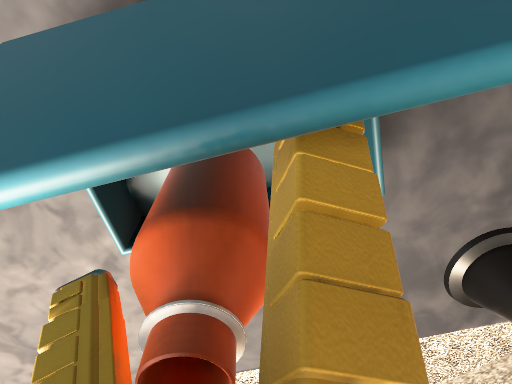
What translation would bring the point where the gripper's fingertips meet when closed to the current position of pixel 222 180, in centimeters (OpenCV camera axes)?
(-1.1, -2.8, -0.4)

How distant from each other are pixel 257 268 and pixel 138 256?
0.134 ft

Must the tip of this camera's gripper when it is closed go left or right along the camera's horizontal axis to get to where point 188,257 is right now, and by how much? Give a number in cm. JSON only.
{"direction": "left", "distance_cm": 1.8}

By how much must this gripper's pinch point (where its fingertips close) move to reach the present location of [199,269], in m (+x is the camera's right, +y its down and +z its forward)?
(-0.014, 0.001, -0.038)

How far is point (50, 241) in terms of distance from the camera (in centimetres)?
27.6

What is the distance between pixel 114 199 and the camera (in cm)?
22.4

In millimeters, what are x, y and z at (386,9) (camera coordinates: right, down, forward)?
(30, -42, 76)

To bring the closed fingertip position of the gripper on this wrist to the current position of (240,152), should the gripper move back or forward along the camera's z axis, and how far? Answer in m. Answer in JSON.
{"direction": "forward", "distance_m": 0.033}

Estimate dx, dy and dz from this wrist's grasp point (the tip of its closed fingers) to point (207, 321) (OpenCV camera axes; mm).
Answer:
(-10, 12, -49)

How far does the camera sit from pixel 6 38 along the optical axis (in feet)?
0.678

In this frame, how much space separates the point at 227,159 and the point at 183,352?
0.307 ft

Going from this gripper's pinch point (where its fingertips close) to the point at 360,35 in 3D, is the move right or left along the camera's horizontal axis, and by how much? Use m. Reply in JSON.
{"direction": "right", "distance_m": 0.025}

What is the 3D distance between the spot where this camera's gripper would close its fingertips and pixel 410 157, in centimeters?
17.3

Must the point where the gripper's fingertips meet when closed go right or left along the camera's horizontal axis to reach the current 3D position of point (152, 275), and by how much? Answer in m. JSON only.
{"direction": "left", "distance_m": 0.030}

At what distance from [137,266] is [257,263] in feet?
0.134

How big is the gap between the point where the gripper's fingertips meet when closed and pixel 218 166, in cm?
3.8

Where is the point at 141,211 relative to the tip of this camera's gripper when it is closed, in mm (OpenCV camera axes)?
(-86, -8, 118)

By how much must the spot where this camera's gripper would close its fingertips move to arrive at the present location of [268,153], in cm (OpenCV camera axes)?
(1.2, -5.1, 9.9)

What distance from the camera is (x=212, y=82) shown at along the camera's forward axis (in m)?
0.069

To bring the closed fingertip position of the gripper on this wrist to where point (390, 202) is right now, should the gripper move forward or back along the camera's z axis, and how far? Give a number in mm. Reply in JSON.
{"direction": "forward", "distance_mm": 131}
